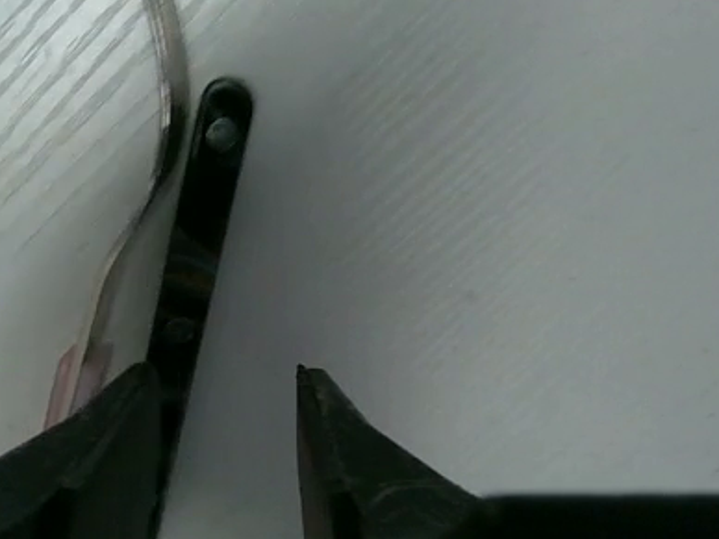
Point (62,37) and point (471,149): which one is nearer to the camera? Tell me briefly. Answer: Point (62,37) is the nearer one.
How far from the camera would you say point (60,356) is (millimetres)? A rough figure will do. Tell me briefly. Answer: Depth: 169 millimetres.
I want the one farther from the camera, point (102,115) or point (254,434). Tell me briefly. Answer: Probably point (254,434).
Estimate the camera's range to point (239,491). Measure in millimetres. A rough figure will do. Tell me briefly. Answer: I'd estimate 192 millimetres.
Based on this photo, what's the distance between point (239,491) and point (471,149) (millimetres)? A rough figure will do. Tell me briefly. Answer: Just about 107 millimetres.
